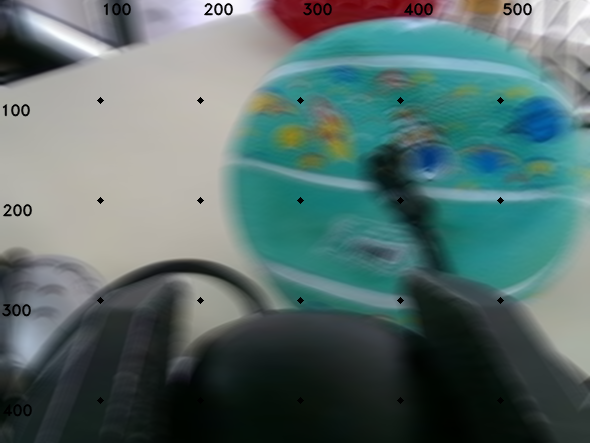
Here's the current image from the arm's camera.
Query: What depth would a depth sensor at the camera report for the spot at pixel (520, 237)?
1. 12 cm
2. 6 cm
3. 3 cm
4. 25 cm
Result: 4
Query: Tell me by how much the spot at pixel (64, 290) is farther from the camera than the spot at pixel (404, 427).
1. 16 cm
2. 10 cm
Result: 1
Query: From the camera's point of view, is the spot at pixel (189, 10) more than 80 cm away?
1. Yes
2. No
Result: 1
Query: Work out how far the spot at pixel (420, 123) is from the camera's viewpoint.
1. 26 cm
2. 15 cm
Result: 1
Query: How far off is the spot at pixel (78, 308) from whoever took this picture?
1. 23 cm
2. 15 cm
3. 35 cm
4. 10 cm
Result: 1
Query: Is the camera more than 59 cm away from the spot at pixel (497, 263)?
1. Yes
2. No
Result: 2
